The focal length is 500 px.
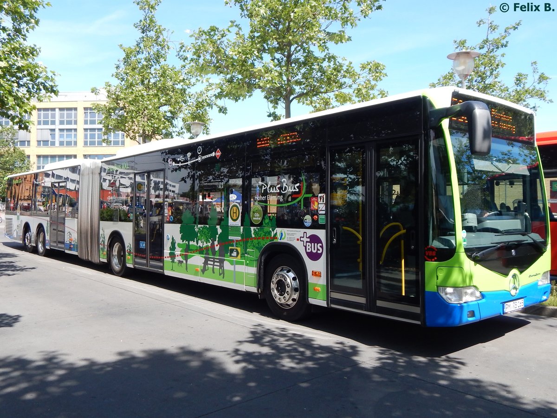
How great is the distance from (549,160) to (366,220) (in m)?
6.25

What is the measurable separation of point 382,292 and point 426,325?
0.71m

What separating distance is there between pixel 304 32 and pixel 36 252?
12237mm

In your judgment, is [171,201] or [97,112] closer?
[171,201]

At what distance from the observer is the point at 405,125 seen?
19.7 feet

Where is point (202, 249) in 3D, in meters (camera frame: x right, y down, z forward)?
(-1.42, 0.75, 9.38)

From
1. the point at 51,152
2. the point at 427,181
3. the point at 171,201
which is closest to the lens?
the point at 427,181

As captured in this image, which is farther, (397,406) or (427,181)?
(427,181)

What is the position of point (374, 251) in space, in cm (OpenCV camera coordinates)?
(120, 53, 629)

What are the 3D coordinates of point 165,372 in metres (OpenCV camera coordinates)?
(-1.18, 1.70, 5.25)

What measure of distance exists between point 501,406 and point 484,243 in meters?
2.02

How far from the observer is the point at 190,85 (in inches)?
1017

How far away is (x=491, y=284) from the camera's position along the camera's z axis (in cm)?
584

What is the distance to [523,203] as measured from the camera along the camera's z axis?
6695 millimetres

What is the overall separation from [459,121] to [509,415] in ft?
10.6

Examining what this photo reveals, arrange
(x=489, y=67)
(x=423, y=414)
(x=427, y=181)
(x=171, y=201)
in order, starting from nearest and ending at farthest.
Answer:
1. (x=423, y=414)
2. (x=427, y=181)
3. (x=171, y=201)
4. (x=489, y=67)

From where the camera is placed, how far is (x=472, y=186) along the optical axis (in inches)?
232

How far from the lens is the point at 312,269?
7160 millimetres

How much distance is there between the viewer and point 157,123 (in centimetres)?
2405

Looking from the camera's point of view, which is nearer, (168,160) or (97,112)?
(168,160)

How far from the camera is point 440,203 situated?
5.65 metres

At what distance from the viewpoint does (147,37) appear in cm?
2581

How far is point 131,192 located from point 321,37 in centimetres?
741
